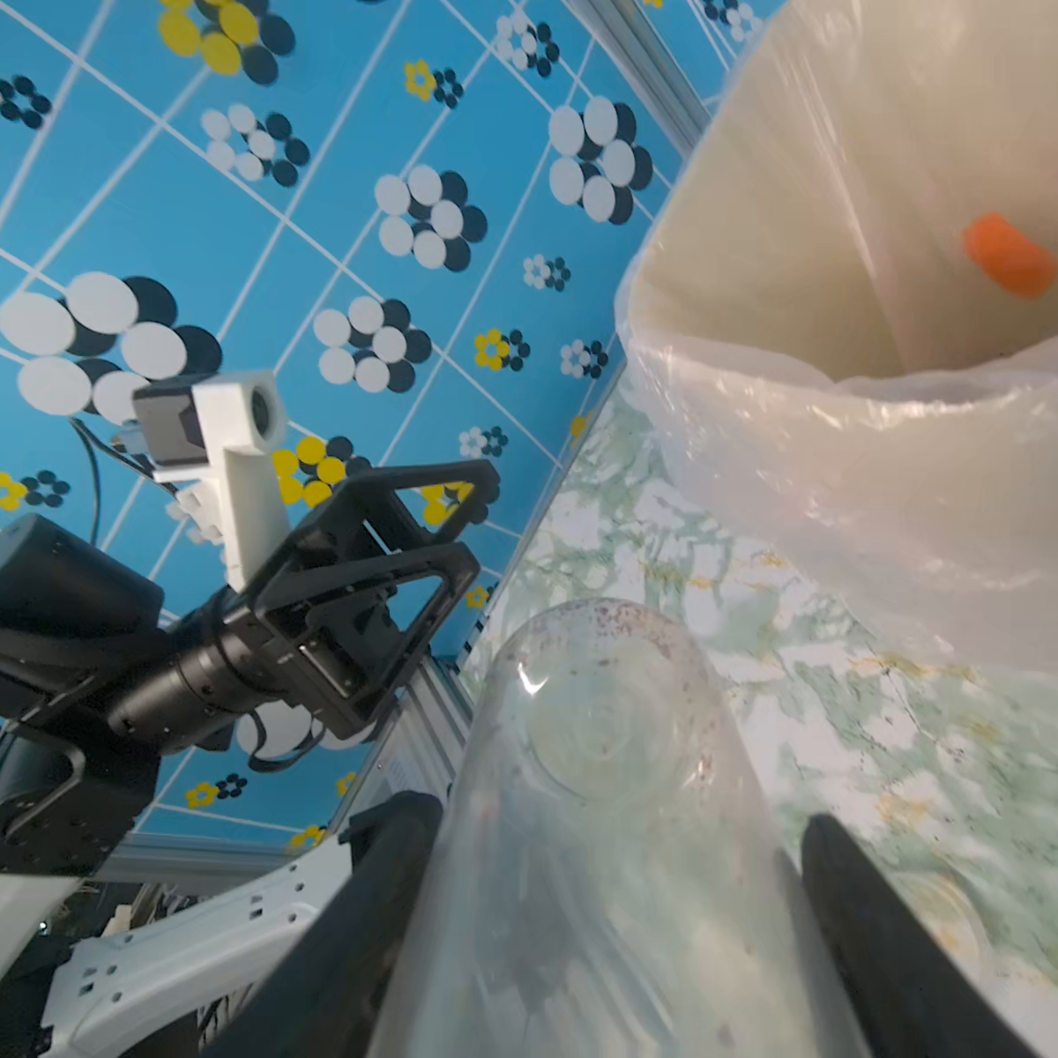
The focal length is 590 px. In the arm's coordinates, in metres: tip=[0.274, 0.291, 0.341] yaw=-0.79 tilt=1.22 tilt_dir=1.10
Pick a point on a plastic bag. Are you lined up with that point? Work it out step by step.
Plastic bag: pixel (1014, 292)
Spot straight below the gripper: (1026, 949)
Error right in the image ≈ 0.115 m (measured in the arm's xy plane; from this camera angle, the point appears left of the landing spot)
Error up in the image ≈ 0.270 m
Image right, in the arm's axes = (cos(yaw), sin(yaw)) = (cos(-0.79), sin(-0.79)) = (0.704, -0.710)
Image up, in the arm's axes = (-sin(yaw), cos(yaw)) = (0.710, 0.704)
Move = error right × image right + error up × image up = 0.115 × (0.704, -0.710) + 0.270 × (0.710, 0.704) = (0.273, 0.108) m
Goal = tip + move = (0.274, 0.291) + (0.273, 0.108) = (0.547, 0.399) m
Distance to move = √(0.273² + 0.108²) = 0.294 m
Lined up (within 0.02 m)? 0.294 ≥ 0.02, so no
